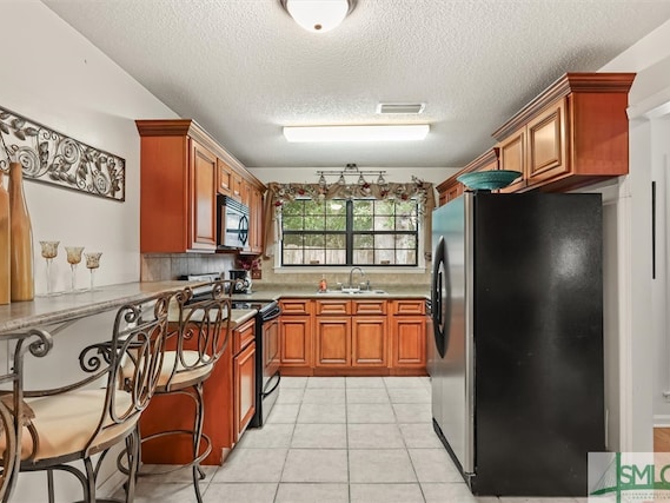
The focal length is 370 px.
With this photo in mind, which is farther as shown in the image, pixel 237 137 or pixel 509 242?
pixel 237 137

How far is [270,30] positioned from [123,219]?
1448 millimetres

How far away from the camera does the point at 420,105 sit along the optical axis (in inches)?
114

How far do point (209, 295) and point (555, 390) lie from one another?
279 centimetres

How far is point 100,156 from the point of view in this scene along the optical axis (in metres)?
2.13

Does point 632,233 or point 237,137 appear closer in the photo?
point 632,233

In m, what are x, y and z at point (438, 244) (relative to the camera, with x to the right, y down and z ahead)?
(0.73, -0.05, 2.64)

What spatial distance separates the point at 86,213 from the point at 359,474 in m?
2.20

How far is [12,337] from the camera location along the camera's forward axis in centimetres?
83

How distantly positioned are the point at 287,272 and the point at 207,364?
307 centimetres

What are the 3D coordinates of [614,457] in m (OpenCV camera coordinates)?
(1.59, 1.18, 2.15)

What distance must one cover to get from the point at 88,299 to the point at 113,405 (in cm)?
50

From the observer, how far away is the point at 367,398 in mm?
3593

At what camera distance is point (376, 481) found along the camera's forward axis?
224 cm

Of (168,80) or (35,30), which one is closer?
(35,30)

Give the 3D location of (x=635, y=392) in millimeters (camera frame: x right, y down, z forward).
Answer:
(1686, 794, 2115)

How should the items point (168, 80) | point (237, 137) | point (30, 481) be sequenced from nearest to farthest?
point (30, 481) < point (168, 80) < point (237, 137)

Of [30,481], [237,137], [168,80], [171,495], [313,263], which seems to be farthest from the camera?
[313,263]

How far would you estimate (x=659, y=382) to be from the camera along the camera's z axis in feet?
9.84

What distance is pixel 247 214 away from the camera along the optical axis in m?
3.87

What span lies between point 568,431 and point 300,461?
1613 millimetres

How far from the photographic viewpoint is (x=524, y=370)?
2.13 metres

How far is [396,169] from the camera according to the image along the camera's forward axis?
493cm
